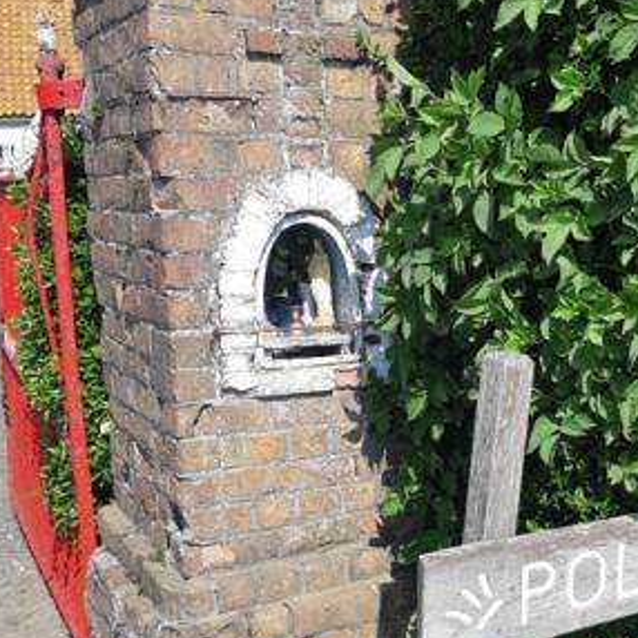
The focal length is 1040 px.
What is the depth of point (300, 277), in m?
3.055
